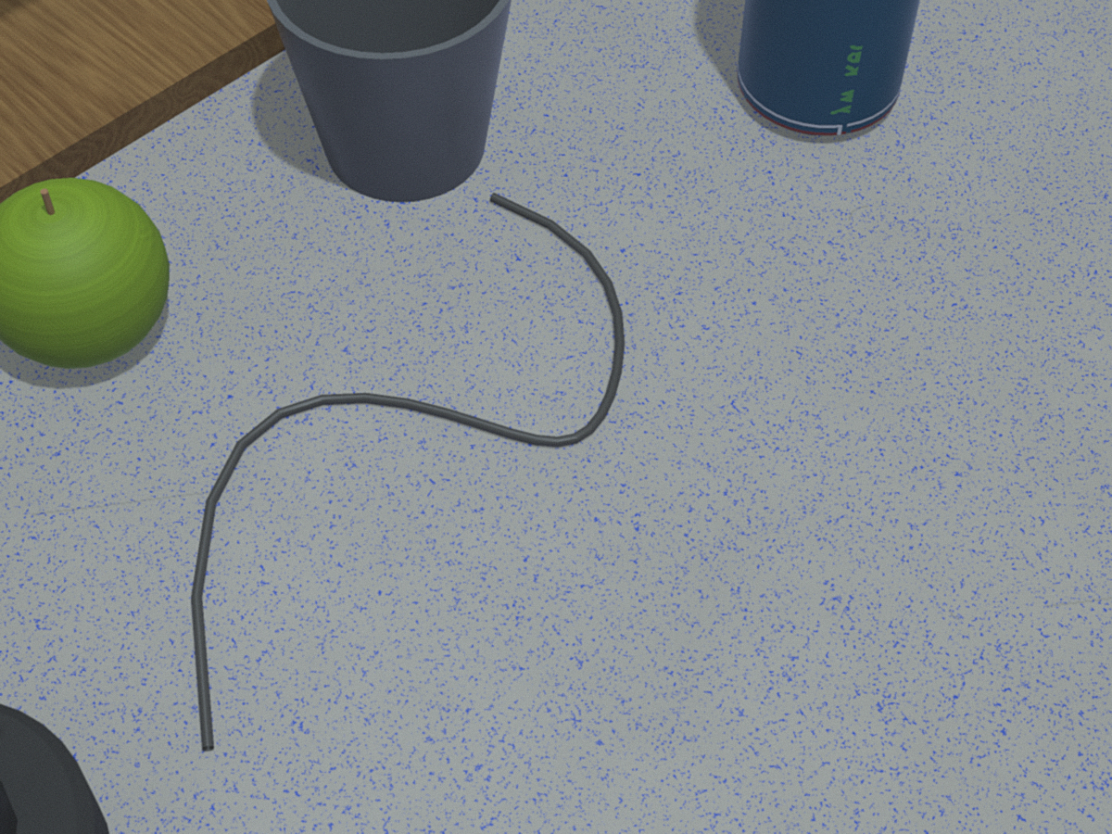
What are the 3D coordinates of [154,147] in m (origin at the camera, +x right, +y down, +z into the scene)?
(-0.159, -0.106, 0.685)

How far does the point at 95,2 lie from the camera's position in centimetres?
71.2

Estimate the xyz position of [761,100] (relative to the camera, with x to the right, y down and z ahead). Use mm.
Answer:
(81, -125, 683)

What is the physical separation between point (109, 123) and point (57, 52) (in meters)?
0.048

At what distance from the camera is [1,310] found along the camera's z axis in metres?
0.580

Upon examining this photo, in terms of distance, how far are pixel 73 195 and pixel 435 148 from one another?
13.3 cm

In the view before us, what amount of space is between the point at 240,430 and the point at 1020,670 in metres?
0.274

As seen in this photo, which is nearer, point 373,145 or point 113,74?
point 373,145

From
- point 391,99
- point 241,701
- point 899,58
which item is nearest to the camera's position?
point 241,701

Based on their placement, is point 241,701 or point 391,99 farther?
point 391,99

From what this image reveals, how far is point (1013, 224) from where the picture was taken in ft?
2.173

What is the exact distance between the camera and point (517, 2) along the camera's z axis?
0.737m

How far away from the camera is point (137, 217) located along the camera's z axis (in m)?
0.595

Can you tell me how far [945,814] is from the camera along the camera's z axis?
52.0cm

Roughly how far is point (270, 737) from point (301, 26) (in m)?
0.270

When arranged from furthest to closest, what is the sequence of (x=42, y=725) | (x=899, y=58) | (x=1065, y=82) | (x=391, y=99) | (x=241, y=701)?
1. (x=1065, y=82)
2. (x=899, y=58)
3. (x=391, y=99)
4. (x=241, y=701)
5. (x=42, y=725)

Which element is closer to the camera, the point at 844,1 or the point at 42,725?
the point at 42,725

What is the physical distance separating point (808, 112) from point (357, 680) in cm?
28.8

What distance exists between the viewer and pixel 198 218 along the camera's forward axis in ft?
2.175

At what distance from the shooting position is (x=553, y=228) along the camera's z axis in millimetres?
656

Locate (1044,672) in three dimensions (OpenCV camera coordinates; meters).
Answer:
(0.155, 0.081, 0.549)

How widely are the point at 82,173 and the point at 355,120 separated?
124 mm

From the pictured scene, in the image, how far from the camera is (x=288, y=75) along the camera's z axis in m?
0.710
